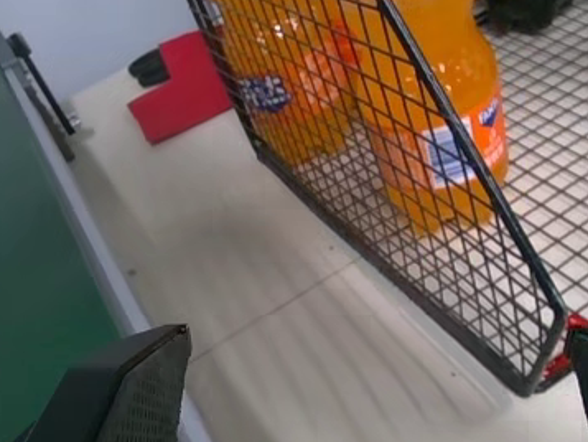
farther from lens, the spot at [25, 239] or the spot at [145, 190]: spot at [145, 190]
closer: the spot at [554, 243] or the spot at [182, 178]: spot at [554, 243]
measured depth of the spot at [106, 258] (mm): 271
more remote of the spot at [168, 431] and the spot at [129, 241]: spot at [129, 241]
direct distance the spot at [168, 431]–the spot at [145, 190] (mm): 373
